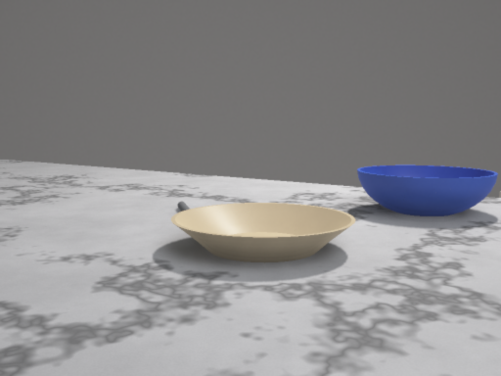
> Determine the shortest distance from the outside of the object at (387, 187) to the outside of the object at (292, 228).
10 centimetres
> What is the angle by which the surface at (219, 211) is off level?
40°
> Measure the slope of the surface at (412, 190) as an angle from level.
67°
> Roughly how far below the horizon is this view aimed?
7°
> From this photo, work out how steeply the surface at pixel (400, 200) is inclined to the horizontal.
48°
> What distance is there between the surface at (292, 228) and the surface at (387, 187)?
13 centimetres
